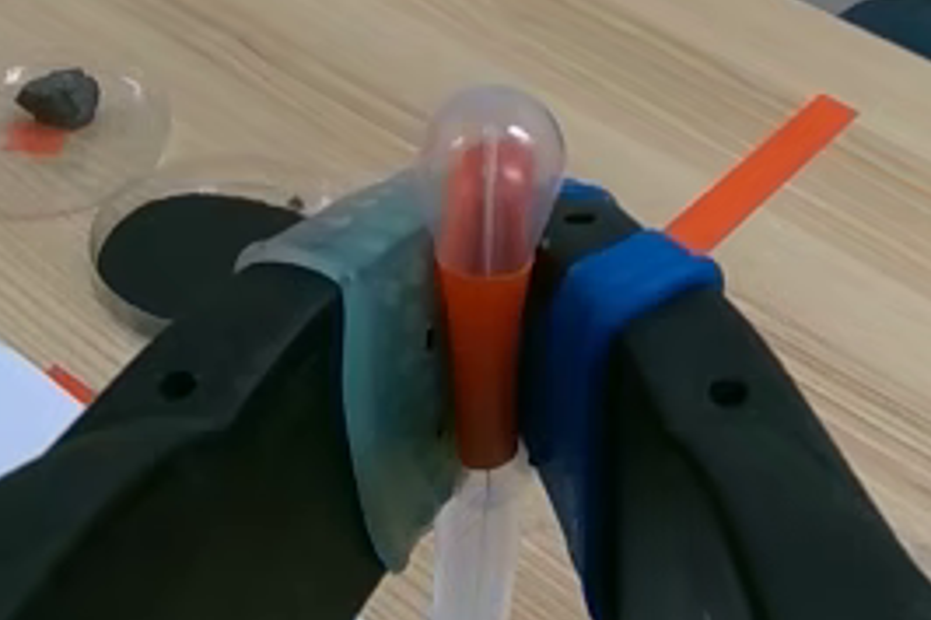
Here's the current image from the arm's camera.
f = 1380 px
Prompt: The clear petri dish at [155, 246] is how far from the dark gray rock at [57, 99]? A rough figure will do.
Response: 8 cm

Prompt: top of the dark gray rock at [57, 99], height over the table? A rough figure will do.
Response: 2 cm

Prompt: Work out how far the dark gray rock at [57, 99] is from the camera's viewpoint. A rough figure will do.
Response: 50 cm

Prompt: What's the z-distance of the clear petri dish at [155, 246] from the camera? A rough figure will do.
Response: 47 cm

